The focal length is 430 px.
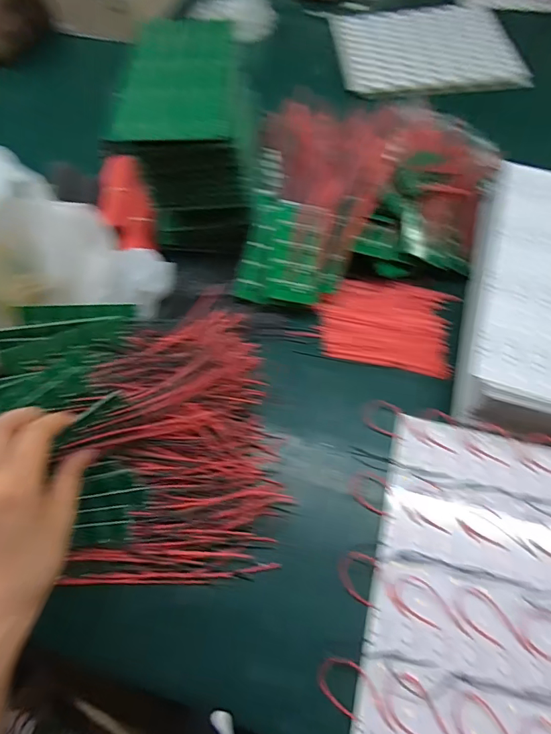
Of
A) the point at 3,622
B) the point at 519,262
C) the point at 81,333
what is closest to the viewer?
the point at 3,622

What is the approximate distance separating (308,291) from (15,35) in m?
0.716

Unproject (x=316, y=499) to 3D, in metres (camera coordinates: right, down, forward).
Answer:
(0.034, 0.112, 0.365)

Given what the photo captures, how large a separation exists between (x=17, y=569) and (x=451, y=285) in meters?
0.456

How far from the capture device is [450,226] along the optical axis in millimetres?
476

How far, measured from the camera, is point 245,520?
355mm

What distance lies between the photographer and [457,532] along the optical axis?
1.157ft

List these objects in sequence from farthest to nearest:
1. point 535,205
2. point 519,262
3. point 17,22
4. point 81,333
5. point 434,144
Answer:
point 17,22, point 434,144, point 535,205, point 519,262, point 81,333

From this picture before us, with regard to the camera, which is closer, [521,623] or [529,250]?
[521,623]

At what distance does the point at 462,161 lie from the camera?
0.523 meters

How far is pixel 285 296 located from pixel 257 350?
0.209ft

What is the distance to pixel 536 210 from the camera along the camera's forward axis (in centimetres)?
44.8

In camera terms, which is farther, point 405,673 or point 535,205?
point 535,205

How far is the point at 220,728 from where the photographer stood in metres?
0.271

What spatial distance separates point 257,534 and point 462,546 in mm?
167

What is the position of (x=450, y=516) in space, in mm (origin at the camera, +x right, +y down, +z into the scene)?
(145, 124, 358)

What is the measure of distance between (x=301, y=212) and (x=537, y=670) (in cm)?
42.4

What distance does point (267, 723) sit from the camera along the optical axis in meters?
0.301

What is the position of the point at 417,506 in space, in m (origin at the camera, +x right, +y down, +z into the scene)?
(0.119, 0.118, 0.363)

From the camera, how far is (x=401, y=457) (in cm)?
38.3

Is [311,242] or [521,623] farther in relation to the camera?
[311,242]

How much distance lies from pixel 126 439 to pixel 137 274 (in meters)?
0.161

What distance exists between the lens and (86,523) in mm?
334
